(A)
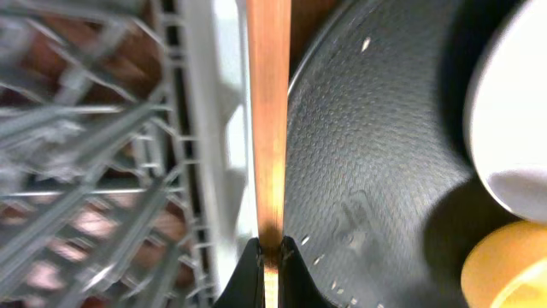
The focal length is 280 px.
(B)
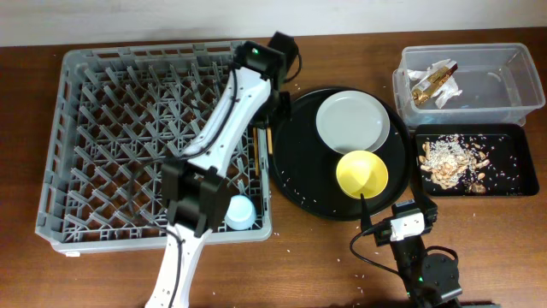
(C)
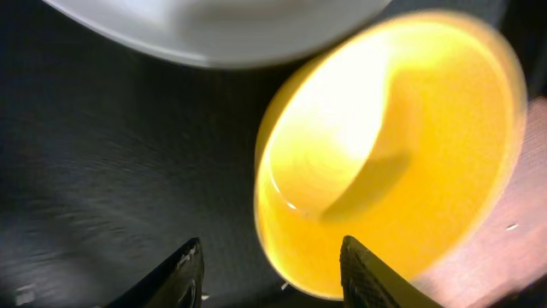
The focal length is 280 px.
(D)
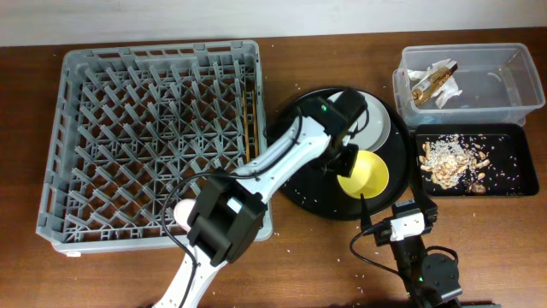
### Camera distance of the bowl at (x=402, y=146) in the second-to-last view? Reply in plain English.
Somewhere near 15.4 cm.

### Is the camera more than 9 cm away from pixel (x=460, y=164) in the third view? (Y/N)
Y

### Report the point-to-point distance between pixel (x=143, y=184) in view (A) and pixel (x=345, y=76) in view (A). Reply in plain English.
About 14.8 cm.

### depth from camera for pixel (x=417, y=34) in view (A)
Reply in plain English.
Roughly 16.7 cm from the viewpoint.

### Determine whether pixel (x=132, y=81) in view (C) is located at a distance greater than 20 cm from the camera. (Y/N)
N

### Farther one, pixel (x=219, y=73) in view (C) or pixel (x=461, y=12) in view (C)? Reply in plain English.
Pixel (x=461, y=12) in view (C) is deeper.

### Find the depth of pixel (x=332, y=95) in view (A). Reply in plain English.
17.9 cm from the camera.

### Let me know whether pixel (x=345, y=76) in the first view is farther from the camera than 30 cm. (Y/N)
N

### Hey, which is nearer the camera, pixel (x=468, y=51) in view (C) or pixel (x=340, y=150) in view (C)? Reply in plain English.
The nearer one is pixel (x=468, y=51) in view (C).

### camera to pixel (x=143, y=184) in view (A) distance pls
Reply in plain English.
Roughly 18.4 cm from the viewpoint.

